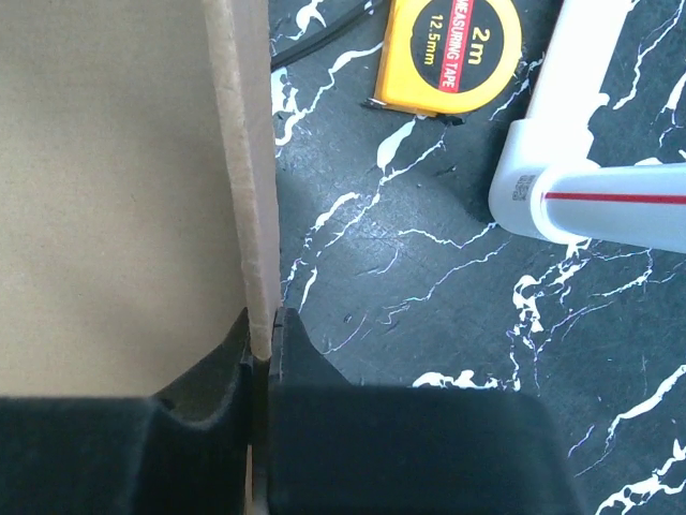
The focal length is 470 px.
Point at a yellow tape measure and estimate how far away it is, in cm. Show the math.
Location: (451, 40)
Endpoints: (382, 57), (520, 57)
Span in pixels = 520 - 382 = 138 px
Actual span ≈ 5.9 cm
Depth = focal length * actual span / span in pixels = 470 * 5.9 / 138 = 20.1 cm
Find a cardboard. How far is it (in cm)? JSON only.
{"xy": [57, 197], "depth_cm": 15.4}
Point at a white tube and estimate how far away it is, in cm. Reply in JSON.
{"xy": [669, 206], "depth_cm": 12.2}
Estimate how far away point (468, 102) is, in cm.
19.8
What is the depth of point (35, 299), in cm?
17.3
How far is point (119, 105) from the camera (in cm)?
13.9
